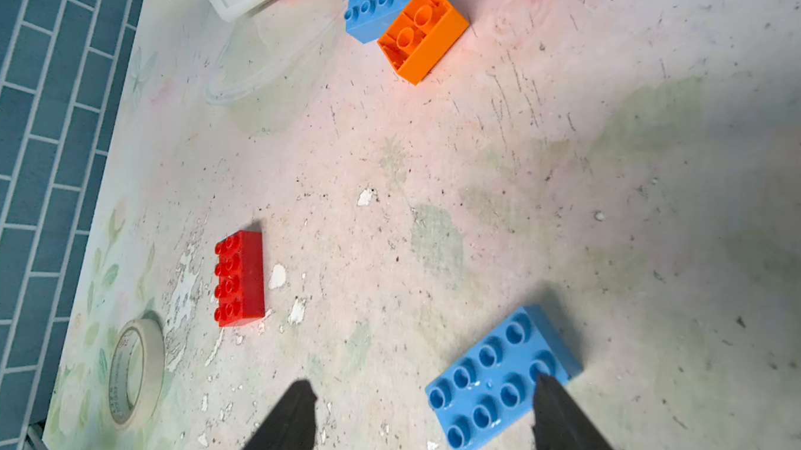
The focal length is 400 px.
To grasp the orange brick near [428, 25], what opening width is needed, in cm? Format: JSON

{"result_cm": 5}

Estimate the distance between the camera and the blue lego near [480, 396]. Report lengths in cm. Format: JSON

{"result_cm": 17}

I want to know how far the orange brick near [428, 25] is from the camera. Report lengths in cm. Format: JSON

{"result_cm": 24}

